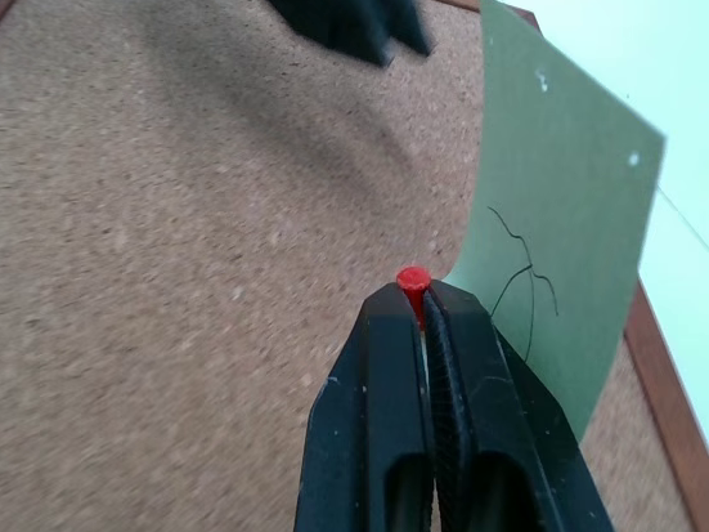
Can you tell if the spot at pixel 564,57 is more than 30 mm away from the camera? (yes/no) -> yes
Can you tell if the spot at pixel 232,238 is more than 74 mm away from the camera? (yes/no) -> yes
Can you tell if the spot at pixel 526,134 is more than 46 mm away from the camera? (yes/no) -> yes
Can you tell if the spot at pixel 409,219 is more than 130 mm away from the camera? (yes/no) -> yes
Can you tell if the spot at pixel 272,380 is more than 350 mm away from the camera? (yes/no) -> no
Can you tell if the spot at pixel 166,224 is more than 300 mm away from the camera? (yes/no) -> no
